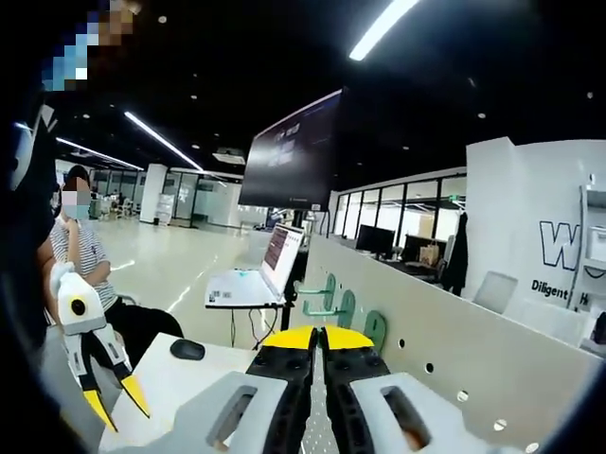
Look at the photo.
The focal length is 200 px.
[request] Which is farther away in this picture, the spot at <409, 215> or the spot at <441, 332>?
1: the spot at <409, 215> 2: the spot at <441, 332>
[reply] 1
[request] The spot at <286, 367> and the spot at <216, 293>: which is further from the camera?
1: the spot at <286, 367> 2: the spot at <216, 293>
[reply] 2
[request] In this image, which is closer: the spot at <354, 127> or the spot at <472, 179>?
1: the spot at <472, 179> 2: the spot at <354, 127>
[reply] 1
